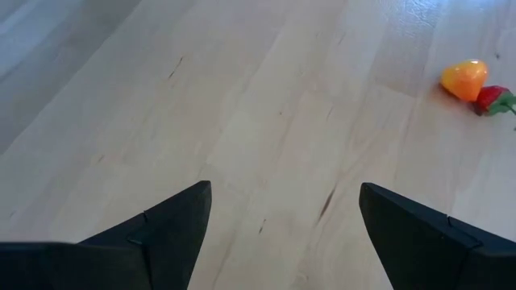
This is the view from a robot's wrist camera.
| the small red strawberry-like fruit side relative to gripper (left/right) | right |
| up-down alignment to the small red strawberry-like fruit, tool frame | 17 mm up |
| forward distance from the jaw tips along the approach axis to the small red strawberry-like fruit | 124 mm |
